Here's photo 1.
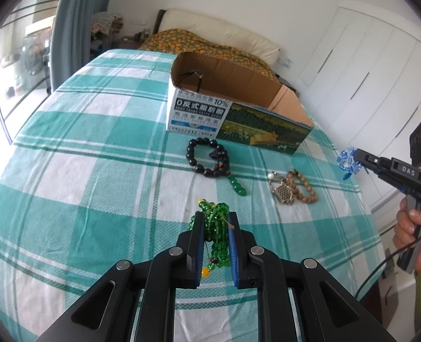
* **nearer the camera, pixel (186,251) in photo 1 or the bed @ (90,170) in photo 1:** pixel (186,251) in photo 1
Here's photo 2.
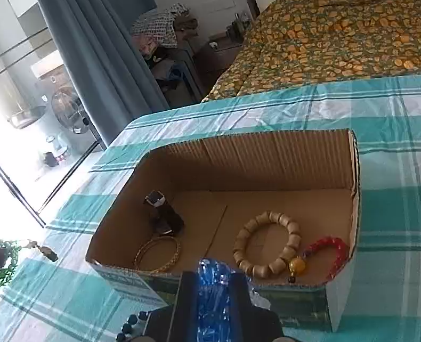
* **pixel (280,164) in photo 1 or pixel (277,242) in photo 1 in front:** pixel (277,242) in photo 1
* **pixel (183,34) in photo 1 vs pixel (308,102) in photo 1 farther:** pixel (308,102) in photo 1
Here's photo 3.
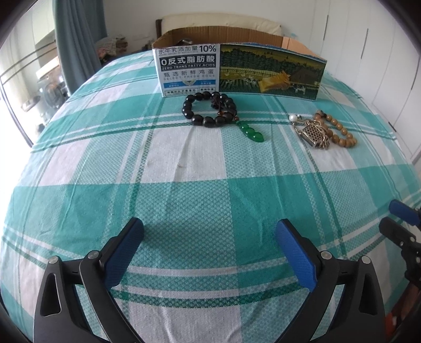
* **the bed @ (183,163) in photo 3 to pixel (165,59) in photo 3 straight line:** 15.0 centimetres
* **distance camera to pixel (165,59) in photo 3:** 17.7 centimetres
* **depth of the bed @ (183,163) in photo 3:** 14.7 centimetres
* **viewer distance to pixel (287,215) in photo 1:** 24.5 centimetres
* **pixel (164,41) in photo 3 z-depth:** 24.0 centimetres
